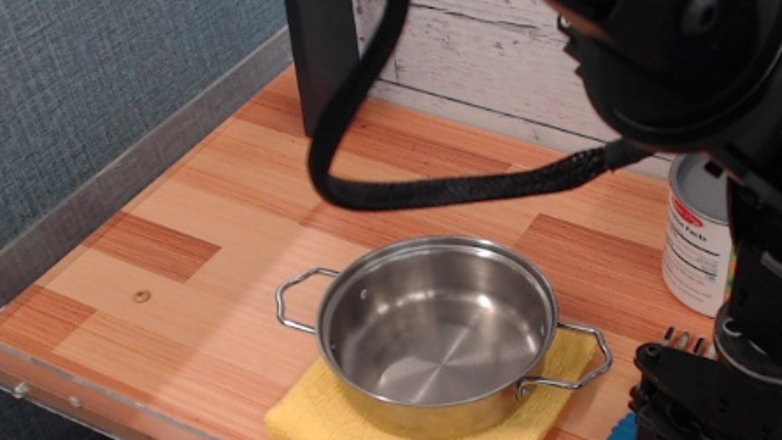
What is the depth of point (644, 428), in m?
0.370
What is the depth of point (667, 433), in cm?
36.6
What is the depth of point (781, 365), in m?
0.303
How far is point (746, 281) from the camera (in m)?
0.300
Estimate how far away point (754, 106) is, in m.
0.199
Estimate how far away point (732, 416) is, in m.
0.334
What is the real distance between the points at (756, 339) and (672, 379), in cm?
5.7
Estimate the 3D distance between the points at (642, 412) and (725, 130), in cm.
18.0
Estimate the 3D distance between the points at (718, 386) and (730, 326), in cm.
2.6
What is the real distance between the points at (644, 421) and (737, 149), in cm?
15.8
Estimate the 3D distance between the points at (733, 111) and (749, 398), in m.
0.137
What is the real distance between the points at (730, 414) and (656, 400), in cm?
4.2
